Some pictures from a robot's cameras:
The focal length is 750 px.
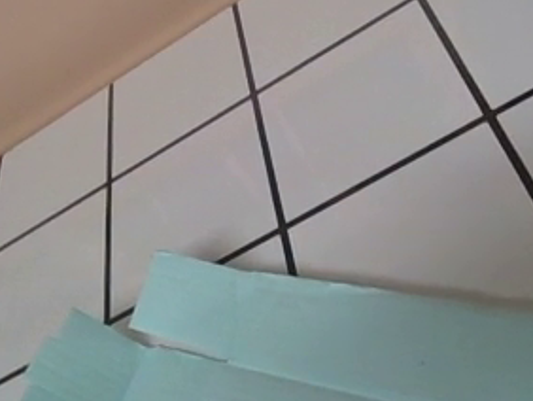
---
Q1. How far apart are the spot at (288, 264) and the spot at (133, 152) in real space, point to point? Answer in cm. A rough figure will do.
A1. around 16 cm

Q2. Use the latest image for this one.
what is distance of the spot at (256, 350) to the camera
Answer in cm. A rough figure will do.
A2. around 30 cm

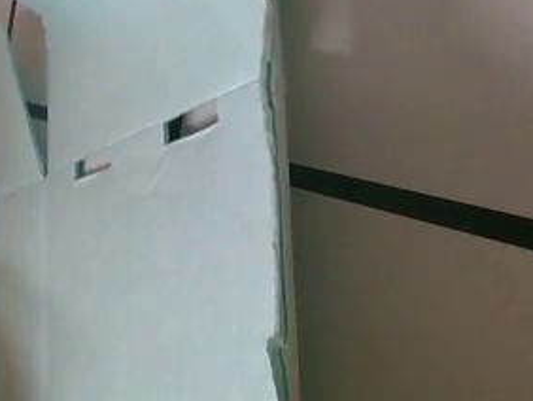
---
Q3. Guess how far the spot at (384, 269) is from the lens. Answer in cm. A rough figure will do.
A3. around 11 cm

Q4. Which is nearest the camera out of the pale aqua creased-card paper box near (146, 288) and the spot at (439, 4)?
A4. the spot at (439, 4)

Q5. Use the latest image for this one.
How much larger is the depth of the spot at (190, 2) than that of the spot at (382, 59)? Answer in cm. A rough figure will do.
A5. around 3 cm

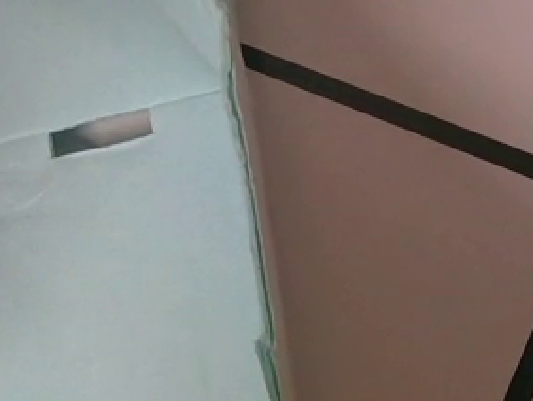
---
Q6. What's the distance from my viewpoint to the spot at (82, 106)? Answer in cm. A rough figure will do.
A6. around 14 cm

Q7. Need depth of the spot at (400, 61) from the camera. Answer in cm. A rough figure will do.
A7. around 13 cm

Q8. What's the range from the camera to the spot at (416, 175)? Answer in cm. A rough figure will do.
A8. around 13 cm

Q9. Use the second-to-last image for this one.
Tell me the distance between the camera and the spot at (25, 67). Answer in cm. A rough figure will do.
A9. around 22 cm

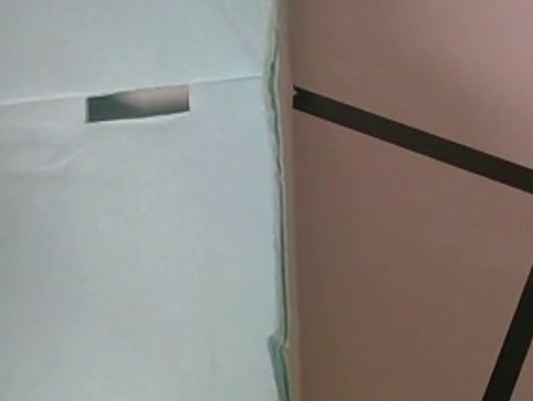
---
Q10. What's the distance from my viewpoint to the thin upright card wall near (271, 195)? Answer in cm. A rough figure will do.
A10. around 13 cm

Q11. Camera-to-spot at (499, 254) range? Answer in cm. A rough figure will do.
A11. around 12 cm

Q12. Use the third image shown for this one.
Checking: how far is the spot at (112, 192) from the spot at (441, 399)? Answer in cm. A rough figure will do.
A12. around 7 cm

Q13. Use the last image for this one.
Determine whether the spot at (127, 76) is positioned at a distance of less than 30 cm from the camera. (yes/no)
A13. yes

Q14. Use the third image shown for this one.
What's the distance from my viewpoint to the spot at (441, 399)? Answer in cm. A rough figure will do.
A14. around 12 cm

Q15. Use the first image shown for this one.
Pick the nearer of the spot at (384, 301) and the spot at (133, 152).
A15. the spot at (384, 301)

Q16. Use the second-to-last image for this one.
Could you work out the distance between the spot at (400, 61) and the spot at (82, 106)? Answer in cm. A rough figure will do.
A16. around 6 cm

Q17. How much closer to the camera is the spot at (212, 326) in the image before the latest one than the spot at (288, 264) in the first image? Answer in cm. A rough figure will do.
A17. 19 cm

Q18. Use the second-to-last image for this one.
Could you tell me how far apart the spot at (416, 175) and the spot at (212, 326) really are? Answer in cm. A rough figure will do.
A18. around 4 cm

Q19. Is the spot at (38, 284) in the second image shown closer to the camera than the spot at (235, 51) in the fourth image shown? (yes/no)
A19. no

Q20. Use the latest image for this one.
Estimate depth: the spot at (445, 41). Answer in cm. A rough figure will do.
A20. around 13 cm

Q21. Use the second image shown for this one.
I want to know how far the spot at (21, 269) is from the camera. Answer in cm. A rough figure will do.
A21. around 21 cm

